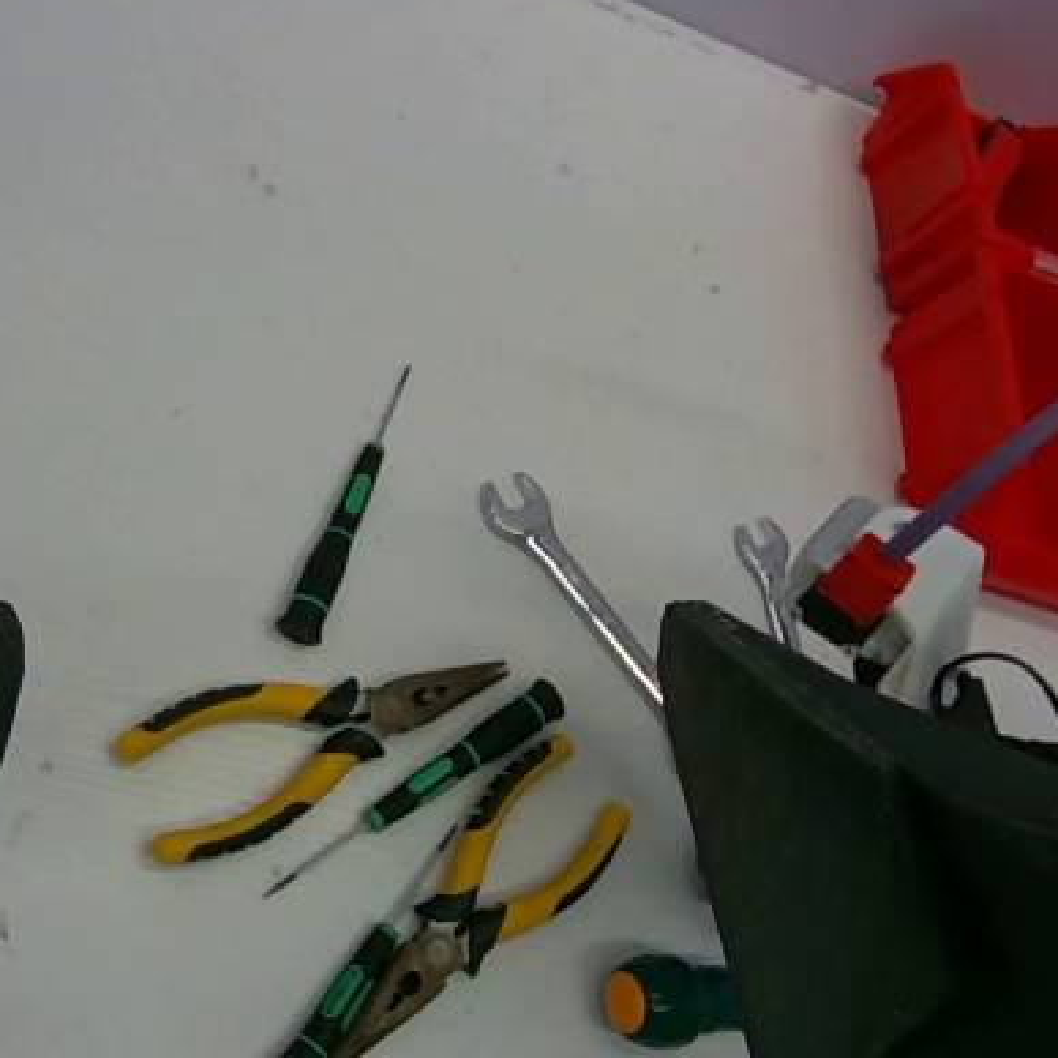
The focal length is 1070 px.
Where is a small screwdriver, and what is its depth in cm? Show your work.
Position in the image: (538, 707)
Edges: (266, 893), (558, 693)
Size in pixels = sqrt((558 - 266)^2 + (893 - 693)^2) = 354 px
Actual size ≈ 14.4 cm
Distance from the camera = focal length * actual size / size in pixels = 1070 * 14.4 / 354 = 43.5 cm
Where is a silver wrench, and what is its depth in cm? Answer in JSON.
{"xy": [524, 524], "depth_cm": 48.5}
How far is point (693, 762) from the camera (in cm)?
13.4
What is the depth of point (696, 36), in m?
0.678
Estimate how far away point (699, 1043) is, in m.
0.428
